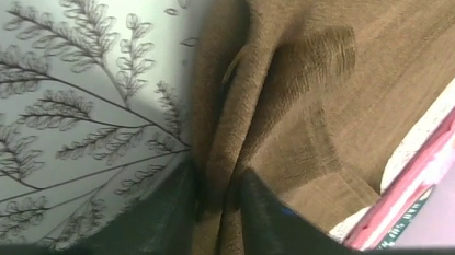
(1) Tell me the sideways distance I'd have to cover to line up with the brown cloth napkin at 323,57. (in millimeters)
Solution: 34 millimeters to the right
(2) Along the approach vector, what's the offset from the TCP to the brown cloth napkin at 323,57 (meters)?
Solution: 0.022 meters
